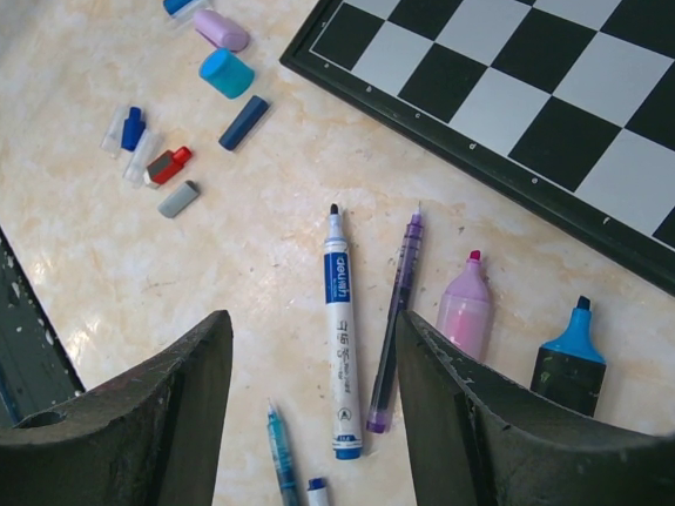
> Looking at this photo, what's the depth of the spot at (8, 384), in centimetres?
39.9 cm.
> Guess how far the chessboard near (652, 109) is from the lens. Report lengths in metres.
0.221 m.
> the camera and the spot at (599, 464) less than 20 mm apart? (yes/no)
No.
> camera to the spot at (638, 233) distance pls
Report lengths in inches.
8.5 in.
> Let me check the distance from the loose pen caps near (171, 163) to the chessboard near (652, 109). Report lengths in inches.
11.3 in.
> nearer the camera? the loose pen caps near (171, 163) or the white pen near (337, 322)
The white pen.
